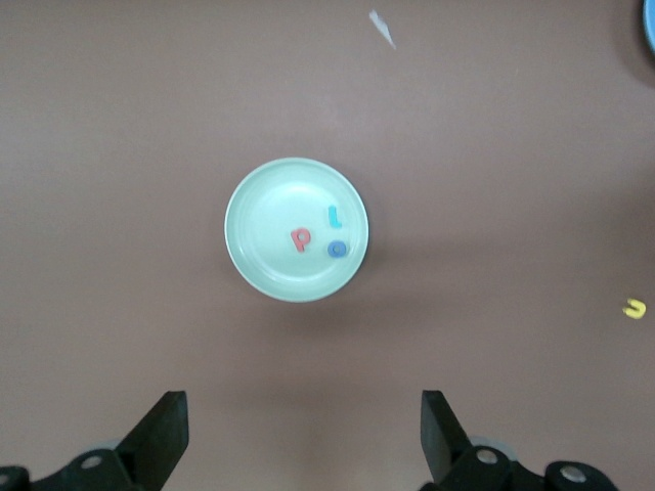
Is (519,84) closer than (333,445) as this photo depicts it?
Yes

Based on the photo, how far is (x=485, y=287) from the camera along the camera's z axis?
22.42 inches

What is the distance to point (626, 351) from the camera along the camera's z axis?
57.8 centimetres

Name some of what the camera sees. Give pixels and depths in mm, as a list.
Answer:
- green plate (268,214): 559 mm

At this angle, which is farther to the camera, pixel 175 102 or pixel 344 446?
pixel 344 446

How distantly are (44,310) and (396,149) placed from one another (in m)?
0.582

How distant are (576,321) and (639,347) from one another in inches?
3.99

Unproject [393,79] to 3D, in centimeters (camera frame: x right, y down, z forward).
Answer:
(8.3, -22.6, 52.2)

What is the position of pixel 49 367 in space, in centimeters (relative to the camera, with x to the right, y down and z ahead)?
(-44.6, 18.7, 62.3)

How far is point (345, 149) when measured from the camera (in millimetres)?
542

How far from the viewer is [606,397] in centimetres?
59.3

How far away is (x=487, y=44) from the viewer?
20.04 inches

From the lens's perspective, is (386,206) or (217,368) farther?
(217,368)

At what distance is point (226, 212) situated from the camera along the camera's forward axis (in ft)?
1.763

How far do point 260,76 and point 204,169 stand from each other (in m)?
0.148

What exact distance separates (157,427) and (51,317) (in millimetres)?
614

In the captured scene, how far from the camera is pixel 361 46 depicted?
0.516 metres

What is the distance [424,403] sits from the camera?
5.69 inches
